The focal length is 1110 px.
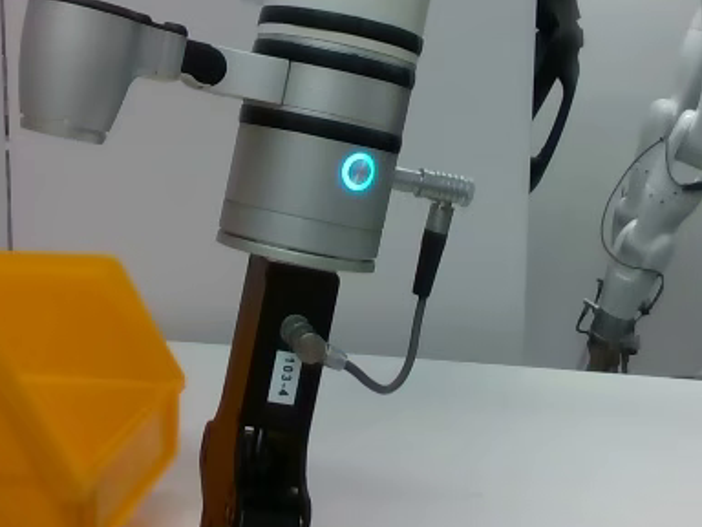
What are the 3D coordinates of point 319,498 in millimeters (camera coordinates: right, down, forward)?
(-16, 117, 561)

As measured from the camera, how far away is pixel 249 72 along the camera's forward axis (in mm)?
361

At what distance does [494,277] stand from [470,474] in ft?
0.892

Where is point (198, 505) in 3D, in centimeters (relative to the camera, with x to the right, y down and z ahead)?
(-7.4, 11.8, 54.9)

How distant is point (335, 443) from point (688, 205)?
134.0 centimetres

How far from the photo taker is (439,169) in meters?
0.828

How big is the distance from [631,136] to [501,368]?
1831 mm

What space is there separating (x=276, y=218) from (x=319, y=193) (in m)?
0.016

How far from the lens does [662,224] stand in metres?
1.853

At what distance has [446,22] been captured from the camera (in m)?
0.807

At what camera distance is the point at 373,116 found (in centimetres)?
36.5

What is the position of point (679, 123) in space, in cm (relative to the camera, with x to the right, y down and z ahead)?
(53.1, -22.8, 182.3)

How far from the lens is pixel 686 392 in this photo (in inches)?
28.89

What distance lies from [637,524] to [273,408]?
0.801 ft

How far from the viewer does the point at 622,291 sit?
1915 millimetres

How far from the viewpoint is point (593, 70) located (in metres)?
2.477

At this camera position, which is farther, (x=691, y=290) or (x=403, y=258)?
(x=691, y=290)

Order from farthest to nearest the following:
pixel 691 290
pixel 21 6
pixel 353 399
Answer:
pixel 691 290
pixel 21 6
pixel 353 399

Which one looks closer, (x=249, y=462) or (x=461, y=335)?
(x=249, y=462)

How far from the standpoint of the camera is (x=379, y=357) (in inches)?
31.49

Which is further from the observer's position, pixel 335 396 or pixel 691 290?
pixel 691 290

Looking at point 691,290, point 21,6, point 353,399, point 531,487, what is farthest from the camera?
point 691,290

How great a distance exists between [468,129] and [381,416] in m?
0.249
